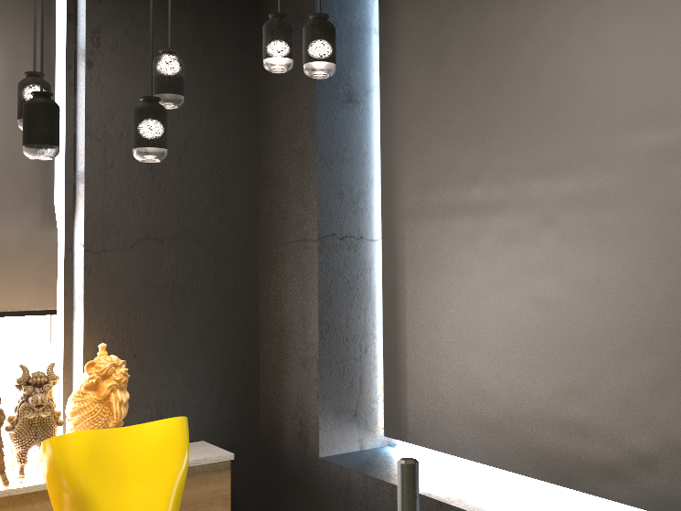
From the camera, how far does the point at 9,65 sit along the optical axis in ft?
14.7

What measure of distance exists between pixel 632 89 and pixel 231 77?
2567 millimetres

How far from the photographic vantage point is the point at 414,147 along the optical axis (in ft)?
14.8

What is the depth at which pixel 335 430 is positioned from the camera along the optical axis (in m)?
4.62

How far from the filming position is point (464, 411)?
4209 mm

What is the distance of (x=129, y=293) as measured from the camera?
15.2 feet

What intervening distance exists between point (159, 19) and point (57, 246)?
1465 millimetres

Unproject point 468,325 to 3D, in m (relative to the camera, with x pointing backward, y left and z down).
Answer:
(-4.18, -0.66, 0.36)

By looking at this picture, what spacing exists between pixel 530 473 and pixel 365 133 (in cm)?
210

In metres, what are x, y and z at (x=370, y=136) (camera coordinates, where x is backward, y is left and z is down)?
(-4.78, -0.18, -0.71)

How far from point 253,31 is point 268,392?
7.49 feet

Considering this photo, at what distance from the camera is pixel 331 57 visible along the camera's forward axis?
2.95m

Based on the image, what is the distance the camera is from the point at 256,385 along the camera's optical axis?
5108 millimetres

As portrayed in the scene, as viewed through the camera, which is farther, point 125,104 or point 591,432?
point 125,104

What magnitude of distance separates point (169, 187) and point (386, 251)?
1340 millimetres

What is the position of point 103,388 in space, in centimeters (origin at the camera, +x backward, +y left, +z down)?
(-406, 118, 66)

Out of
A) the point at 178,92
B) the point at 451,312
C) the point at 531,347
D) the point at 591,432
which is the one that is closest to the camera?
the point at 178,92

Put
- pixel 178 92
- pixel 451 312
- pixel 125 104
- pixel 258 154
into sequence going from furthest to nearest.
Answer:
pixel 258 154
pixel 125 104
pixel 451 312
pixel 178 92

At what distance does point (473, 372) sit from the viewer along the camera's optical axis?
4.15 metres

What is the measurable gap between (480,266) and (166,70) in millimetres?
1864

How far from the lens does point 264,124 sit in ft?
16.6

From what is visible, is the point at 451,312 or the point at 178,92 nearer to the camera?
the point at 178,92

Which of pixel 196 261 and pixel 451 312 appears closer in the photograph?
pixel 451 312
